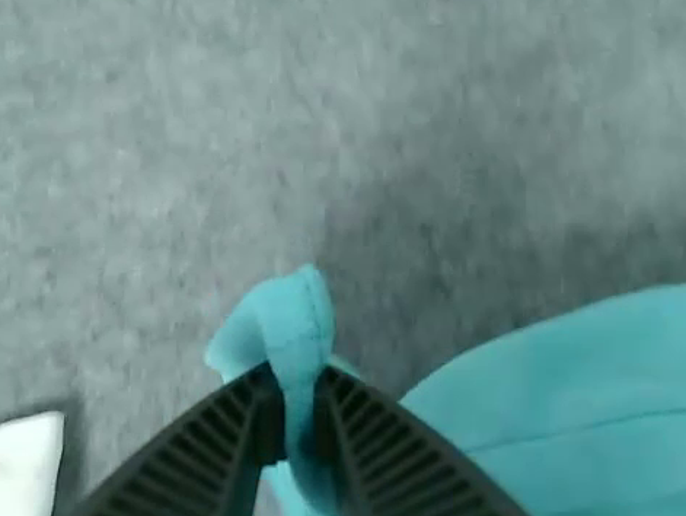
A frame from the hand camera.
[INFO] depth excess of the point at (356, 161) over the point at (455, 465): 17 centimetres.
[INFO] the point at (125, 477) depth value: 9 centimetres.
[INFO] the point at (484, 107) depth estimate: 28 centimetres.
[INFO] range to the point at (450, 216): 26 centimetres.
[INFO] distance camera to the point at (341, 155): 27 centimetres.
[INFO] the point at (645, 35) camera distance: 28 centimetres.
